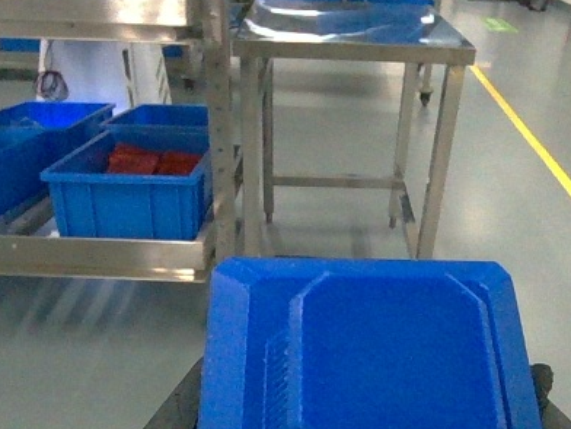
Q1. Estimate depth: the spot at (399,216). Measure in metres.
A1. 2.265

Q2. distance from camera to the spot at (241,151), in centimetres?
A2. 159.1

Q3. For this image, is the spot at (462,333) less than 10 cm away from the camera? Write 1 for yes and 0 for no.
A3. 1

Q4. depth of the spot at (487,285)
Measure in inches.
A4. 3.0

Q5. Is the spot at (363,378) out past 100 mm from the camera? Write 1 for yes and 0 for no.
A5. 0

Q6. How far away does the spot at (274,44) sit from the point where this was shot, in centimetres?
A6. 134.6

